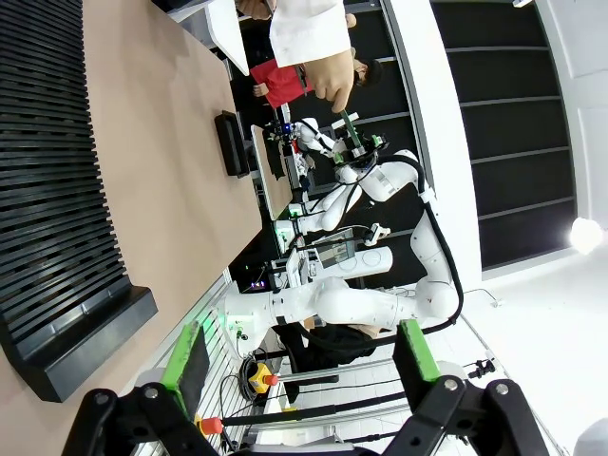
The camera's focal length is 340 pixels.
Tell me if the spot at <41, 82> is beyond 48 cm from the camera.
=> No.
Checking: how far is the spot at <394, 165> from the ribbed black rack seen at <57, 190>? Give it in cm.
=> Roughly 88.1 cm.
Please tell me the depth of the spot at <184, 38> as seen from the camera. Give it in cm.
=> Roughly 69.9 cm.
What depth does the camera see the spot at <460, 78> at? Give it in cm.
=> Roughly 433.0 cm.
depth of the spot at <463, 164>
Give it in cm.
=> Roughly 454.2 cm.
Could you tell me how far apart the spot at <460, 78> and the spot at <463, 164> really are? Give it in cm.
=> Roughly 129.6 cm.
How distant is the spot at <41, 82> from the spot at <142, 274>? Give it in cm.
=> Roughly 26.9 cm.
Report the depth difference of the spot at <142, 274> with respect to the ribbed black rack seen at <57, 190>. Give it in cm.
=> Roughly 15.9 cm.
